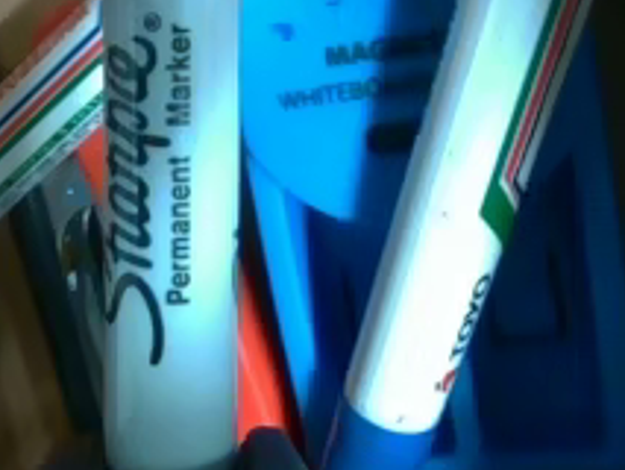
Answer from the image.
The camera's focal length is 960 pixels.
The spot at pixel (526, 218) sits 14.5 cm from the camera.
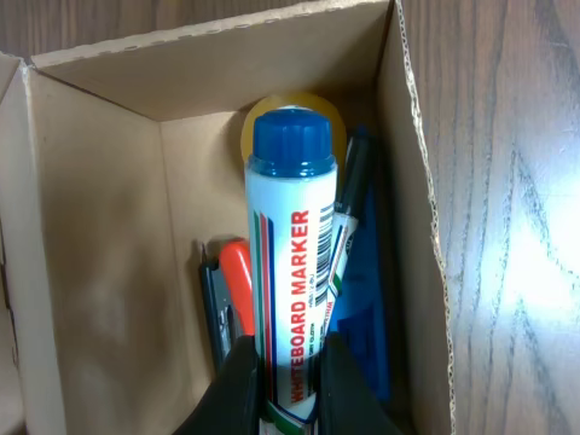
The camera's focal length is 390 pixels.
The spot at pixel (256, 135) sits 6.2 cm from the camera.
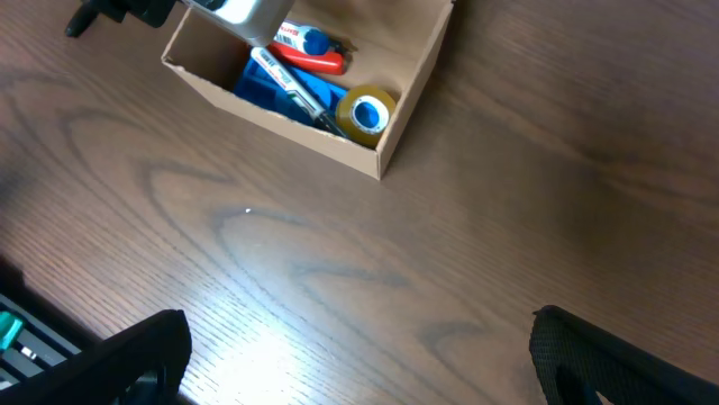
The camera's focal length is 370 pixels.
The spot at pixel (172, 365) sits 8.9 cm from the camera.
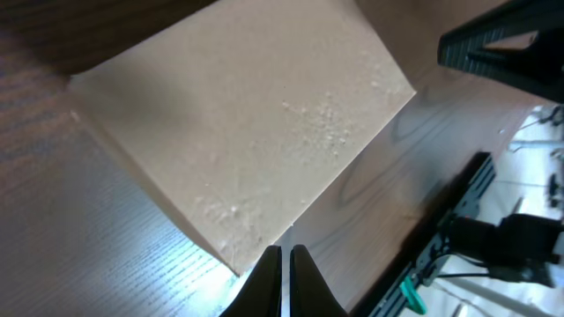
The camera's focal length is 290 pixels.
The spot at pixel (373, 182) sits 41.3 cm from the camera.
